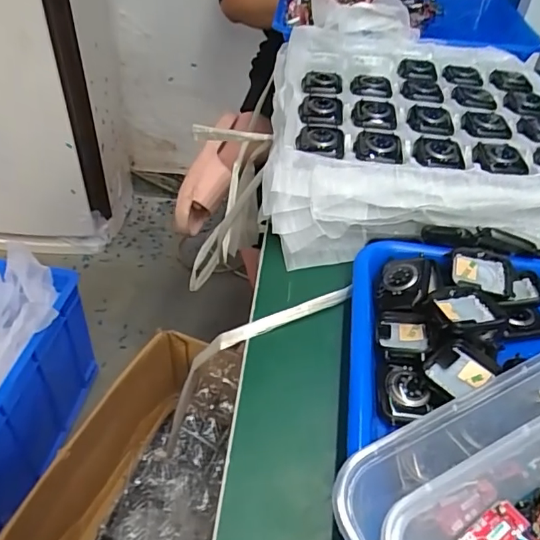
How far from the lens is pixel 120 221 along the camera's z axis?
152.2 centimetres

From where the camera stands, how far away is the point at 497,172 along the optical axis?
384 mm

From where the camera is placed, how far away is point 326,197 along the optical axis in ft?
1.221

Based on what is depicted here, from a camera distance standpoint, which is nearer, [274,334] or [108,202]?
[274,334]

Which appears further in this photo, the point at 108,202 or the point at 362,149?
the point at 108,202

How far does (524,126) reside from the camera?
1.441 feet

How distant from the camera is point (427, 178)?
38.1 centimetres

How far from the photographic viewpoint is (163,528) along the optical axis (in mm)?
867

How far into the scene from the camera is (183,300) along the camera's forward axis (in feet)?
4.375

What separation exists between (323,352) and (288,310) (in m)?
0.038

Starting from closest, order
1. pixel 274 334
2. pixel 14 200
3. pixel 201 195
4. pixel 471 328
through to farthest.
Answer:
pixel 471 328
pixel 274 334
pixel 201 195
pixel 14 200

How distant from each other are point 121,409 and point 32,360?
0.208 metres

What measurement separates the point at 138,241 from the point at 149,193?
24.3 cm

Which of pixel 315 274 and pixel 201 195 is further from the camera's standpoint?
pixel 201 195

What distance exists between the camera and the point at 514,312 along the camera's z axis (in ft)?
1.120

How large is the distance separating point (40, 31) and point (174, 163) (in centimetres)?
51.2

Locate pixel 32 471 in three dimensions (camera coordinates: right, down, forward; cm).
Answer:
(-42.6, 36.1, 89.9)

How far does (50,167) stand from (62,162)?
0.037 metres

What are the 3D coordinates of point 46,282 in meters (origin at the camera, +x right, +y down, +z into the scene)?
(-0.427, 0.023, 0.959)

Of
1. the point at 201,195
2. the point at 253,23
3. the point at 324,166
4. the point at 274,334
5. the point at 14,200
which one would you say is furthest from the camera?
the point at 14,200

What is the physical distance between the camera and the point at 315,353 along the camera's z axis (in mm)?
337

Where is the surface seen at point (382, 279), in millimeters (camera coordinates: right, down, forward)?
(79, 7, 356)

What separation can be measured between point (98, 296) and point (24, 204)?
0.323 metres
